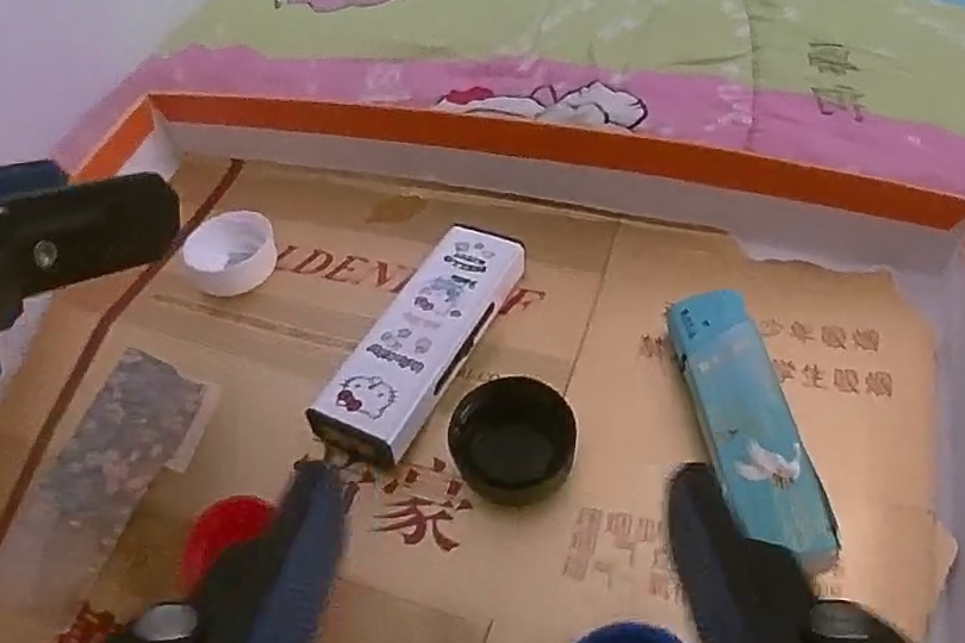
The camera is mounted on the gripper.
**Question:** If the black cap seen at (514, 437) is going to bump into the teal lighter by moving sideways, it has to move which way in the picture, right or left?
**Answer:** right

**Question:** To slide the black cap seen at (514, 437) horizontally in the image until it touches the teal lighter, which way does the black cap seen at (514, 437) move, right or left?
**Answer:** right

